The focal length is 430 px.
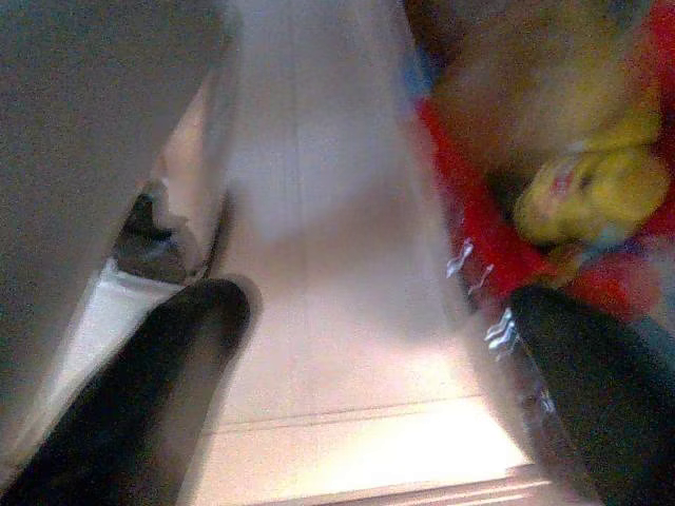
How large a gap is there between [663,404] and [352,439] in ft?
1.993

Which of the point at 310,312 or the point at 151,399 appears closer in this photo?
the point at 151,399

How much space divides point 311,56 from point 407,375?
0.616 meters

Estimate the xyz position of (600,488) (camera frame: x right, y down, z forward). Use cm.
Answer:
(4.5, 4.1, 7.3)

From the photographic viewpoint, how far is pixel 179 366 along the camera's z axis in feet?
0.221

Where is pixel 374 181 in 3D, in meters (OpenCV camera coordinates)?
(0.072, -0.127, 0.814)

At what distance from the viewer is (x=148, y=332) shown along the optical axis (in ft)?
0.227

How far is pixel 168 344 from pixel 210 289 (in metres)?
0.020

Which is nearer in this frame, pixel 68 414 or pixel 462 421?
pixel 68 414

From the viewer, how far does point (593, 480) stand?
7.4cm

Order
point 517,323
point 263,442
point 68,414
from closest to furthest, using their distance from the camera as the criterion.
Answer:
1. point 68,414
2. point 517,323
3. point 263,442

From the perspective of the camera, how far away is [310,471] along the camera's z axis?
0.604 meters

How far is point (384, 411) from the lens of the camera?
62.4 centimetres

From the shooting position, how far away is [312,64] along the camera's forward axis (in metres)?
0.828

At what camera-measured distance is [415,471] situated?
2.047 feet

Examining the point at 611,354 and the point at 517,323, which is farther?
the point at 517,323

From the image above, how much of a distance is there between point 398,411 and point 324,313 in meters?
0.181

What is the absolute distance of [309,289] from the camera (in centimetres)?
68.5

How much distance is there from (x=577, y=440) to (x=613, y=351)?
0.018 m

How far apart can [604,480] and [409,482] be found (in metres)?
0.636

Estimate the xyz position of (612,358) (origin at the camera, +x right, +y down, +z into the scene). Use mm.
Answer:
(47, 19, 72)

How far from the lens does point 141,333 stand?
6.9 cm

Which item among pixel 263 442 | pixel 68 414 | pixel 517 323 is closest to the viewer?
pixel 68 414
